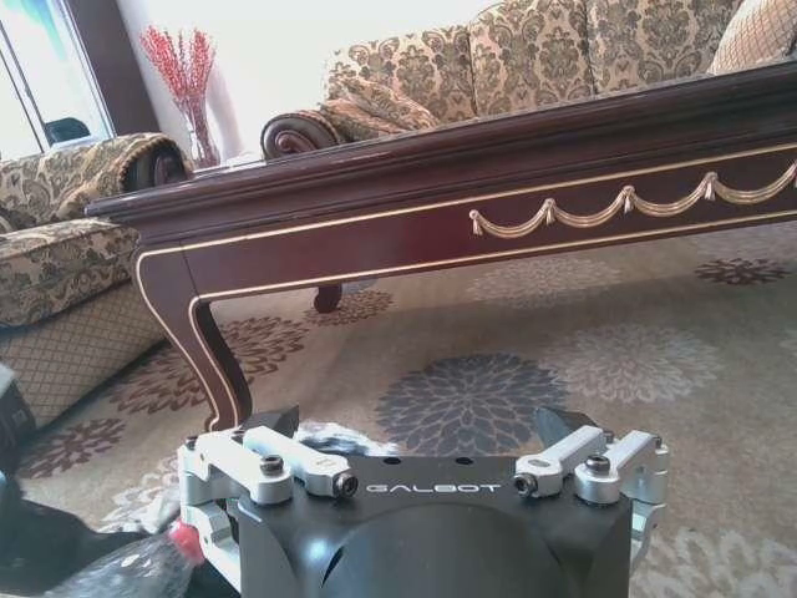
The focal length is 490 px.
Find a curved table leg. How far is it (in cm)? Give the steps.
Pixel: (183, 317)
Edge pixels: (175, 346), (215, 326)
Size in pixels = sqrt((215 - 175)**2 + (346 - 326)**2) = 45 px
Real size ~ 8.1 cm
Depth = focal length * real size / size in pixels = 490 * 8.1 / 45 = 88.2 cm
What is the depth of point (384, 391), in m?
1.070
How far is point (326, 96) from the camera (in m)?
2.488
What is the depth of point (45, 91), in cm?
265.7
